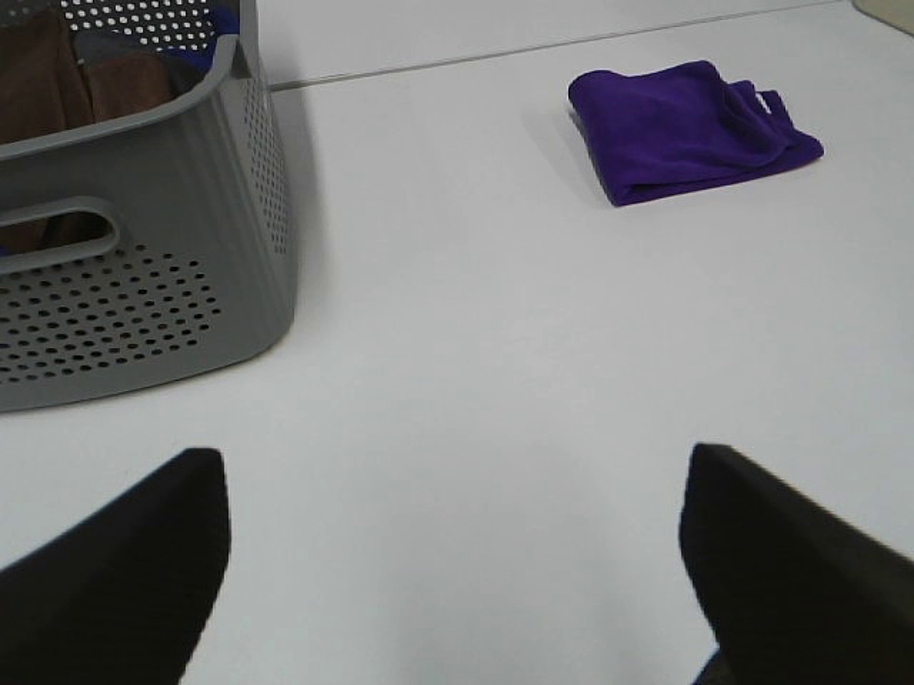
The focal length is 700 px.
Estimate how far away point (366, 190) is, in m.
0.570
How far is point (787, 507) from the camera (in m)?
0.095
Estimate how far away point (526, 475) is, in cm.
39.5
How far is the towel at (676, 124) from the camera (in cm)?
59.9
